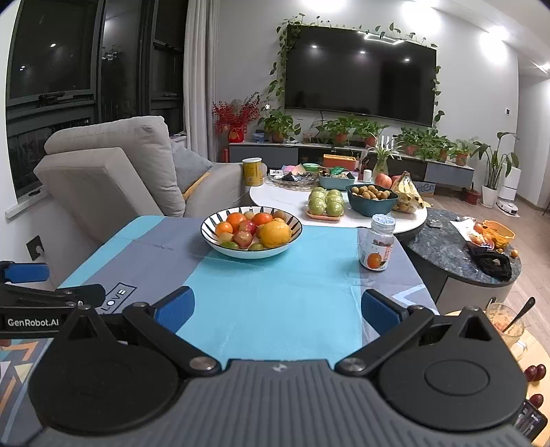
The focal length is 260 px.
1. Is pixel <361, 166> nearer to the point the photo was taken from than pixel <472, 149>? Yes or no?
Yes.
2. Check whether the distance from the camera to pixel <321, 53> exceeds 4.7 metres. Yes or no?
No.
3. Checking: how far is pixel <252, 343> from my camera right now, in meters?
The depth is 0.27 metres.
